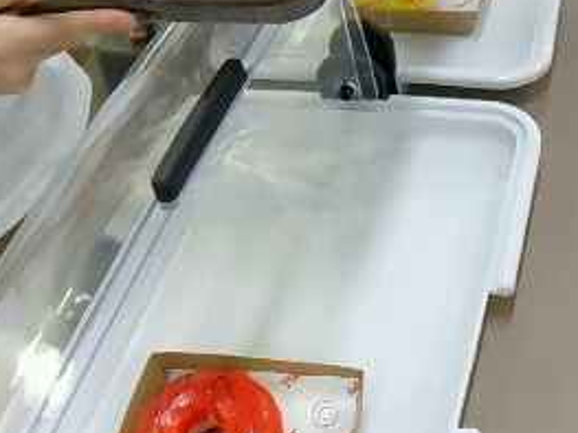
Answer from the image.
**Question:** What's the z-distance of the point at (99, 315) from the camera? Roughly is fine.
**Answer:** It's 330 millimetres away.

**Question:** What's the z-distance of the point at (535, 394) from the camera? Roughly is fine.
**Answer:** It's 458 millimetres away.

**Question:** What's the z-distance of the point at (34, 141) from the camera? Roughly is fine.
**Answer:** It's 821 millimetres away.

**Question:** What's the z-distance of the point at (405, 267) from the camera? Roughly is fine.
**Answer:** It's 542 millimetres away.

